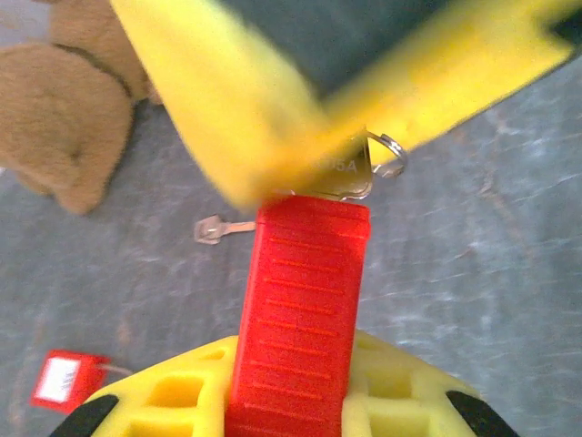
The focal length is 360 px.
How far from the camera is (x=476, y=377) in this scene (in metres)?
0.181

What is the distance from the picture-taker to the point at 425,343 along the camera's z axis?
0.196 meters

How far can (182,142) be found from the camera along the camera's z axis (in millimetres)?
349

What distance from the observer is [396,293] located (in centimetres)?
21.3

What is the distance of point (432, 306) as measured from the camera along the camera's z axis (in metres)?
0.202

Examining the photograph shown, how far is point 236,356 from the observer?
2.46 inches

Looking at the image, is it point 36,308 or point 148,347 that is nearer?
point 148,347

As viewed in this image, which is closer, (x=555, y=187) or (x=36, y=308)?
(x=555, y=187)

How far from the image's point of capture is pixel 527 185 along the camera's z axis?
0.689 ft

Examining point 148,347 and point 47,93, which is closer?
point 148,347

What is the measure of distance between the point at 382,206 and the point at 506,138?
0.291 ft

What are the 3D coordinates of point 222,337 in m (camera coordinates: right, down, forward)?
(-0.044, 0.081, 0.244)

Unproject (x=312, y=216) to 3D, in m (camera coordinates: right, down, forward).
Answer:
(0.005, -0.001, 0.064)

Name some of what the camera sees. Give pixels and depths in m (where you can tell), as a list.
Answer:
- worktop (491, 273): 0.198 m
- split ring (391, 155)
- red lock (304, 291): 0.062 m
- red padlock (300, 309): 0.061 m
- silver key (350, 168): 0.085 m

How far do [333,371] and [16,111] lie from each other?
12.91 inches

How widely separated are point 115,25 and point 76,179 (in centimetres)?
15.4

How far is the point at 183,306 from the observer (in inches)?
10.54

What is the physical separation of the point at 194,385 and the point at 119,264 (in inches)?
10.71
